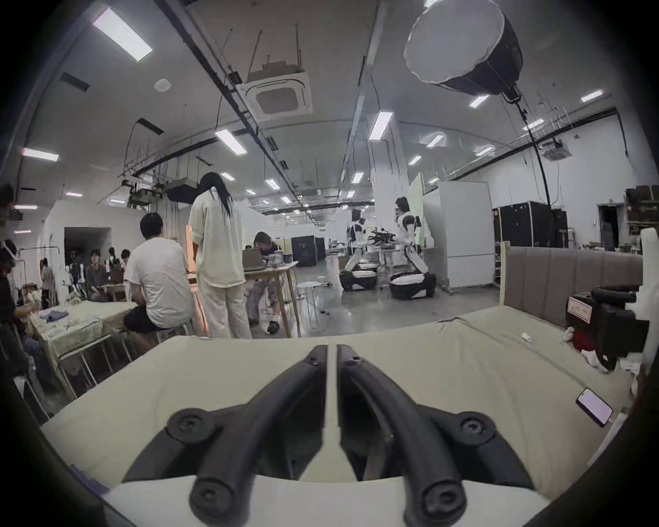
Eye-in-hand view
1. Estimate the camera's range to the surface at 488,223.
2.45 m
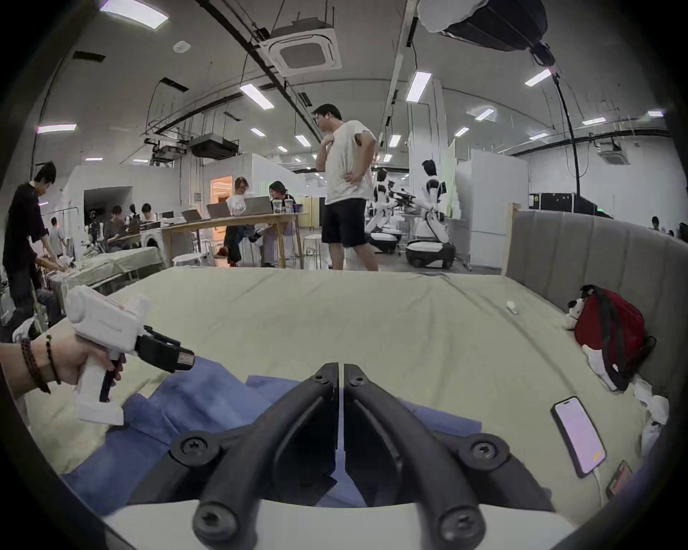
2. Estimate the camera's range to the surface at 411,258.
2.71 m
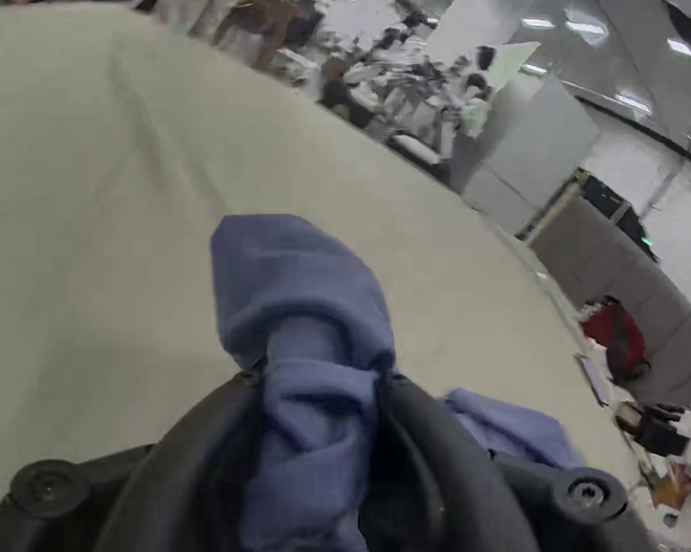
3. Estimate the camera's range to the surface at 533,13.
4.68 m
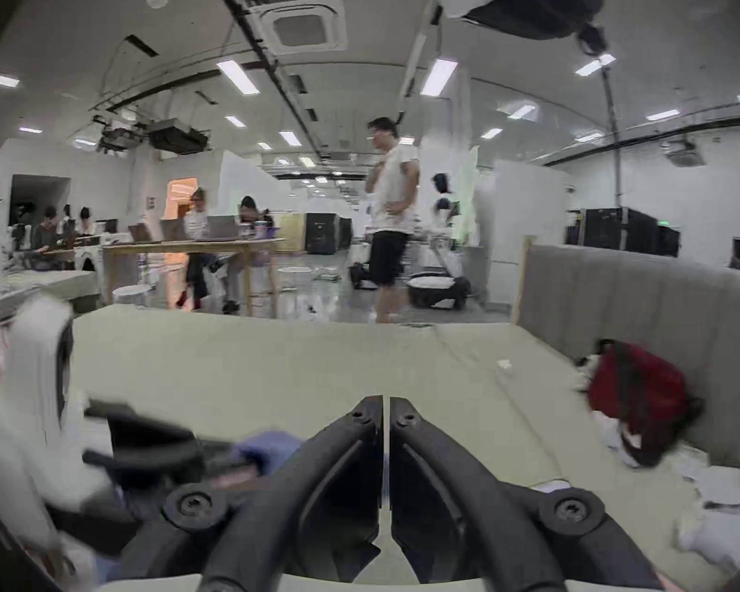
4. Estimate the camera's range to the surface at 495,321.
2.46 m
